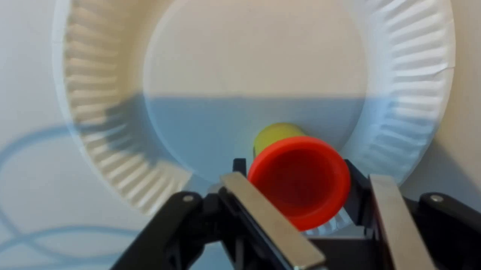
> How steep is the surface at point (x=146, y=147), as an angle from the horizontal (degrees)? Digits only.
23
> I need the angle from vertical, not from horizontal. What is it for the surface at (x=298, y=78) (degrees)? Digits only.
90
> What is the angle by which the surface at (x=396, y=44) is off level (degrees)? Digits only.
21
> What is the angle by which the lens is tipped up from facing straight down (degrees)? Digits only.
22
